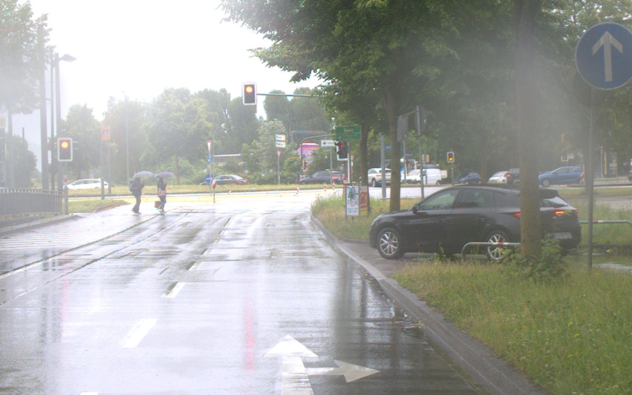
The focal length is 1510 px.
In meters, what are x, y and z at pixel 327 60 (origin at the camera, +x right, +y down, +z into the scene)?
(0.29, -3.48, 38.78)

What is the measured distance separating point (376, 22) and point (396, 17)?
486 cm

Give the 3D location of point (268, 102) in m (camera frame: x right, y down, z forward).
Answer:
(-2.07, -4.09, 65.58)

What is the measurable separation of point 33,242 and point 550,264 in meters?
23.1

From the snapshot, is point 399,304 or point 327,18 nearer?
point 399,304

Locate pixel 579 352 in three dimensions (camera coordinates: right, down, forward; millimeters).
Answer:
(2016, 1178, 11614)

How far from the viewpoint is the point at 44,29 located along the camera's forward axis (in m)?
47.0

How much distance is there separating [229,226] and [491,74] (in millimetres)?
43071

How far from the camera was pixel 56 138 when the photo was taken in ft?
204

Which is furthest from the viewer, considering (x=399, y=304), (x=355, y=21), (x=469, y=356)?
(x=355, y=21)

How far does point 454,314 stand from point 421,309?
1883 millimetres

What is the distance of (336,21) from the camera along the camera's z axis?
3754 centimetres

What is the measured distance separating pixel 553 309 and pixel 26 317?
49.4 meters

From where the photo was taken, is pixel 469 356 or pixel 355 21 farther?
pixel 355 21

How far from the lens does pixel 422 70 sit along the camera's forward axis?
123 feet

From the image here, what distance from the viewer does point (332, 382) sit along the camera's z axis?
38.8 ft

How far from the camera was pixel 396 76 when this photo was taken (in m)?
36.8

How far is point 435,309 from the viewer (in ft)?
57.8

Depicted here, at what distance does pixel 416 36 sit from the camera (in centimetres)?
3605

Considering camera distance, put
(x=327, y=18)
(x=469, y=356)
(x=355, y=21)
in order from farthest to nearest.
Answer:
(x=327, y=18) > (x=355, y=21) > (x=469, y=356)

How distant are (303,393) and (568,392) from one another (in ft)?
7.15

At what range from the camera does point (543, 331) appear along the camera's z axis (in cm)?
1322

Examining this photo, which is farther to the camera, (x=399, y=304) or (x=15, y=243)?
(x=15, y=243)
